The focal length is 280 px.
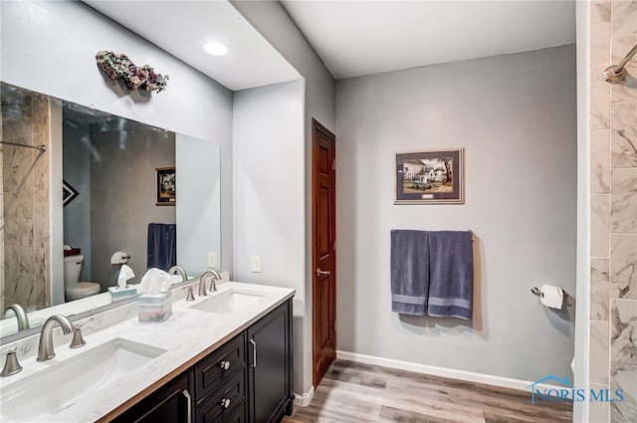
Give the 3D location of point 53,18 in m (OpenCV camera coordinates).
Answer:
(-1.09, -0.80, 1.17)

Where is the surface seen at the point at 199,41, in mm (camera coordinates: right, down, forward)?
(-655, -938, 1562)

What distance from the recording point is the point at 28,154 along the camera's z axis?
111 cm

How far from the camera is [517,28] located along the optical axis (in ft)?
6.21

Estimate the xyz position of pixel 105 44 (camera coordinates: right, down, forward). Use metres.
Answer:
(-1.02, -0.80, 1.36)

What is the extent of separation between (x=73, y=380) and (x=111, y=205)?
0.78 metres

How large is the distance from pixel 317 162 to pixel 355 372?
71.3 inches

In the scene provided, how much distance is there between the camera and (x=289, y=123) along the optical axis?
2010 mm

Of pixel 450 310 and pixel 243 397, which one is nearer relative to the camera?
pixel 243 397

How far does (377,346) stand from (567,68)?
8.74 ft

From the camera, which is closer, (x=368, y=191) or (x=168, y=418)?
(x=168, y=418)

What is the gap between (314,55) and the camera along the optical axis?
218cm

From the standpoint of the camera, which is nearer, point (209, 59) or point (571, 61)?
point (209, 59)

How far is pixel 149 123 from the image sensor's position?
5.23ft

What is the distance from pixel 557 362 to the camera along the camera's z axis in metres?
2.12

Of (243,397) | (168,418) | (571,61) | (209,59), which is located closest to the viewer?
(168,418)

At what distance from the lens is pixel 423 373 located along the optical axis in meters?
2.41

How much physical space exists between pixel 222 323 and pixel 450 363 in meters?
1.98

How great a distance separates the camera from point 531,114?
84.6 inches

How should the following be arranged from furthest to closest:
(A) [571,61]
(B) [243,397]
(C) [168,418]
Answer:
(A) [571,61]
(B) [243,397]
(C) [168,418]

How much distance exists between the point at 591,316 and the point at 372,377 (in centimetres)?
166

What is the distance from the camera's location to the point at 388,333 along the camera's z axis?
253 centimetres

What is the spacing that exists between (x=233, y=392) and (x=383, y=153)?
206 cm
